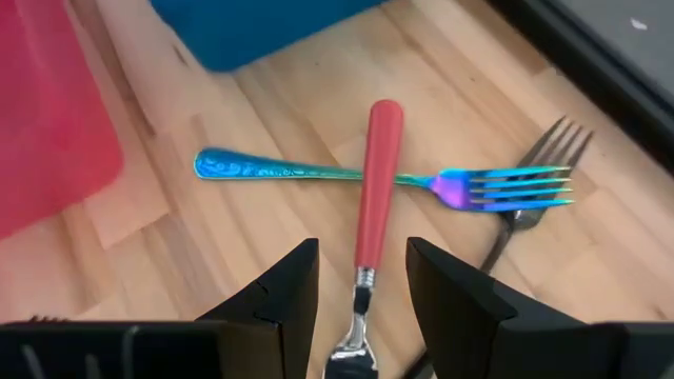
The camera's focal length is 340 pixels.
(1) 8 cm: is the blue fork near 316,170 farther than that from the camera?
Solution: Yes
(2) Say whether the dark metal fork near 542,147 is located less than 8.4 cm from the camera that shot this.
Solution: No
(3) Depth reading at the red-handled fork near 374,187? [centimetres] No need to be exact.
Solution: Approximately 18 cm
(4) how far apart the dark metal fork near 542,147 and pixel 621,180
[centimetres] No need to be exact.
Solution: Approximately 5 cm
(5) What's the distance between the blue fork near 316,170 and the red-handled fork near 374,187? [centimetres] No need to be exact.
Solution: Approximately 4 cm
(6) How far back from the lens is pixel 569,117? [centimetres] No need to be exact.
Solution: Approximately 21 cm
(7) the depth at pixel 494,72? [centimetres] No need to be exact.
Solution: Approximately 22 cm
(8) I'd like to know which is nearer the camera: pixel 312,312 or pixel 378,327.
Solution: Pixel 312,312
